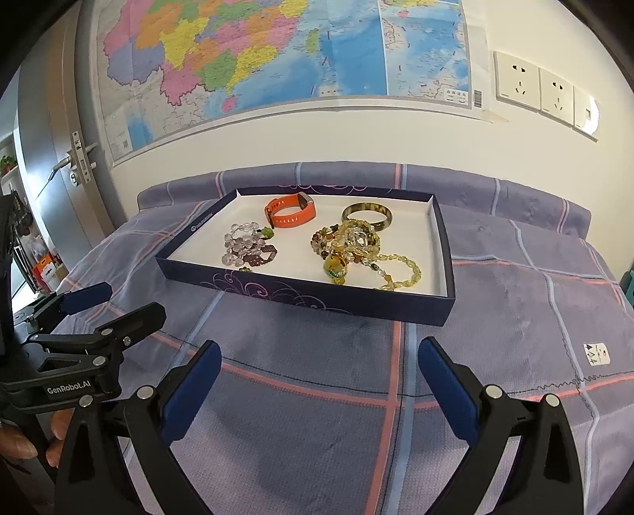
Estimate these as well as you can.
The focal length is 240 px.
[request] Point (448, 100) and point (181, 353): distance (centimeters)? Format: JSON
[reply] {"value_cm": 45.4}
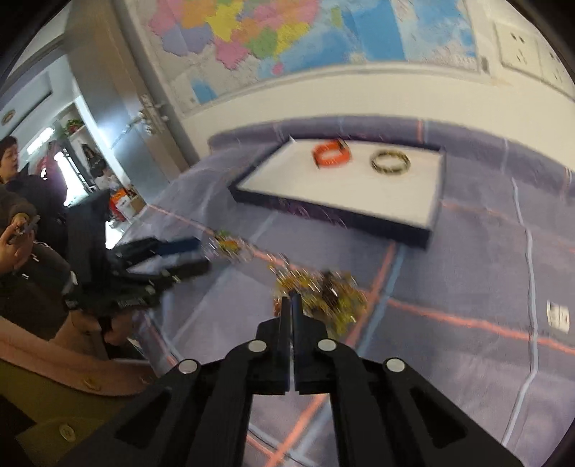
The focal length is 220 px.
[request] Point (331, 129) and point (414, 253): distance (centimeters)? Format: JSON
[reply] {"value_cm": 33.5}
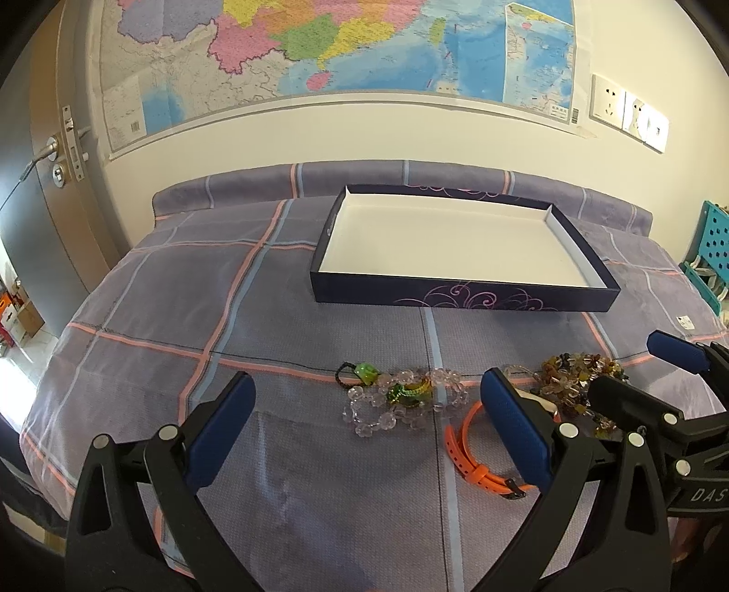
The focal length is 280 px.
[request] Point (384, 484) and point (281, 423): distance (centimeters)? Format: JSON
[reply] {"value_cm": 7.1}
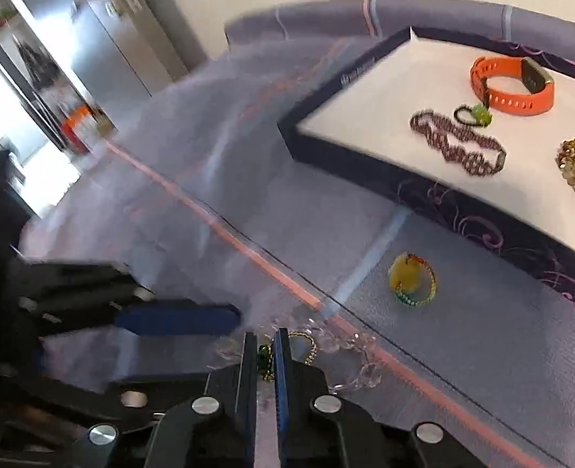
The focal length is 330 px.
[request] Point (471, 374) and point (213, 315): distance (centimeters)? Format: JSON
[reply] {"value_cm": 11.9}
